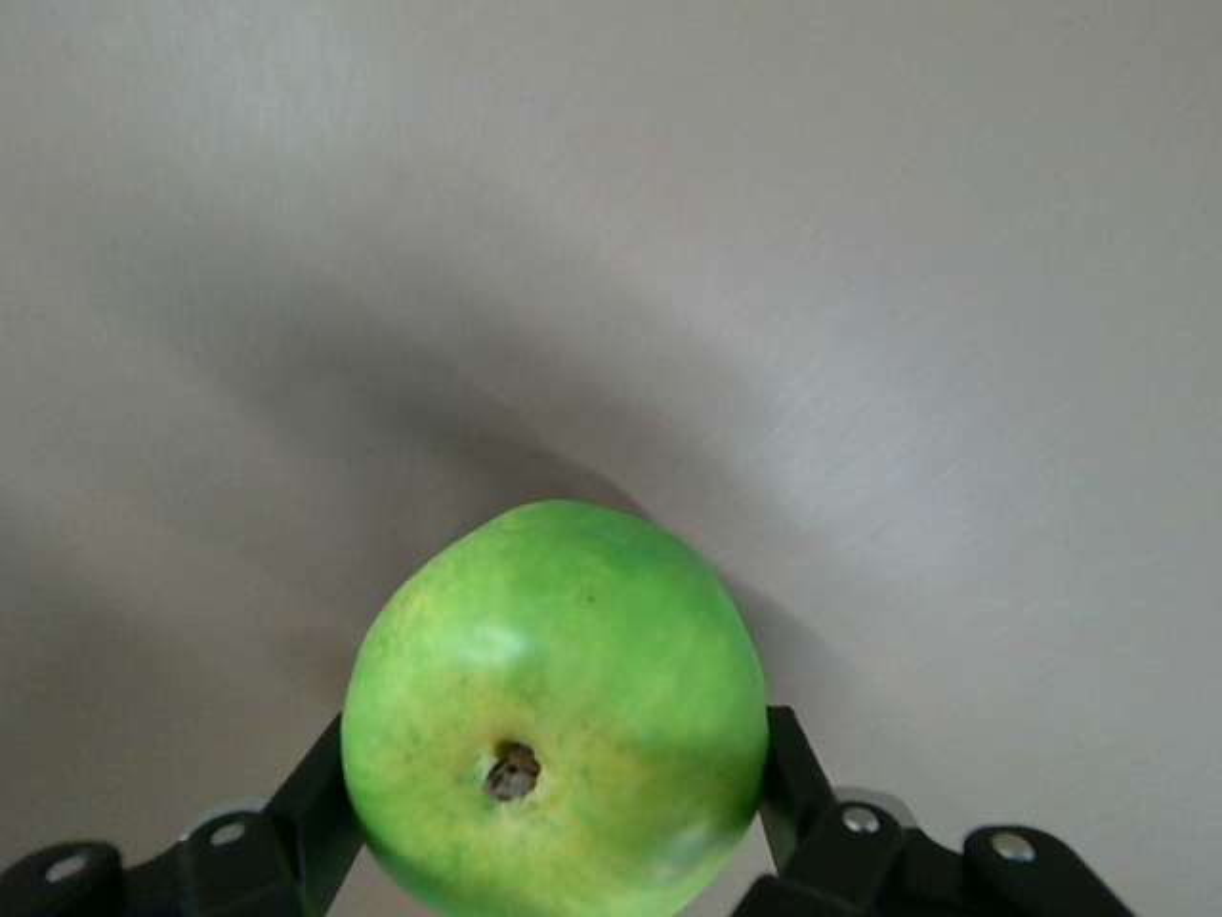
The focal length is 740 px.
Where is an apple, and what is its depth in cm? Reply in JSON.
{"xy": [554, 726], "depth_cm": 11.6}
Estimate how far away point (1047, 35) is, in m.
0.181
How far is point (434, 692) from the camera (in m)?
0.119
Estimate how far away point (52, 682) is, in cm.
21.3
